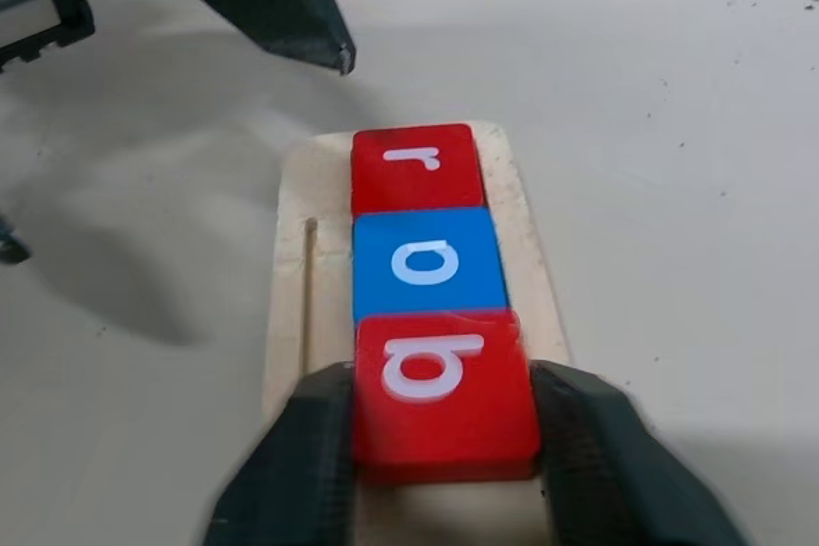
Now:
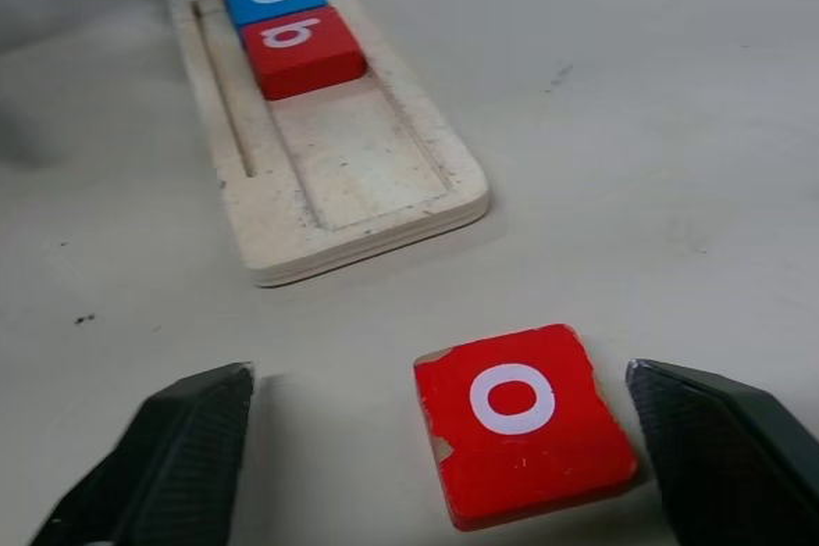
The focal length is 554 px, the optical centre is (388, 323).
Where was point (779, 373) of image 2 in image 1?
out of view
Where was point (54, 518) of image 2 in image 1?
on the gripper
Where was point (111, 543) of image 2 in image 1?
on the gripper
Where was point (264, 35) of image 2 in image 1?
[384, 367]
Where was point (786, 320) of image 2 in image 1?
out of view
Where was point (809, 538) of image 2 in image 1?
on the gripper
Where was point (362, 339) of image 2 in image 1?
out of view
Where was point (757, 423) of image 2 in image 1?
on the gripper
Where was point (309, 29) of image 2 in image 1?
[456, 379]
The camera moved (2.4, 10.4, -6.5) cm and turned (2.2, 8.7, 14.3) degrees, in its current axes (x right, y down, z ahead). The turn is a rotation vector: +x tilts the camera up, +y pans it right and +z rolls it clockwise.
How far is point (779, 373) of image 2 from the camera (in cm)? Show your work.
In image 1: out of view, so can't triangulate
Estimated depth: about 10.4 cm
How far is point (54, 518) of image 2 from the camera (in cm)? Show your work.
In image 1: it moves with the camera, so can't triangulate
Estimated depth: about 5.9 cm
